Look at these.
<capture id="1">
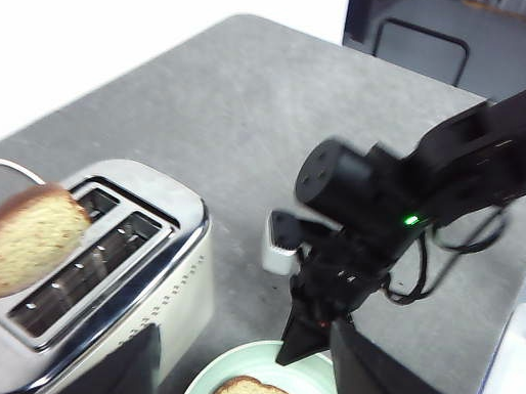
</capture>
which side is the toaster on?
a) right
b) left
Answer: b) left
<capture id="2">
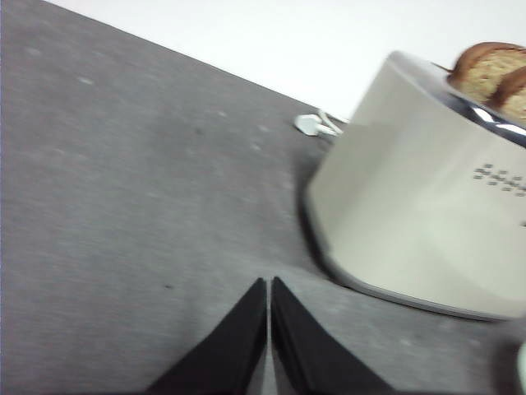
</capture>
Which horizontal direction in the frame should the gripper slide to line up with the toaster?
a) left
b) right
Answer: b) right
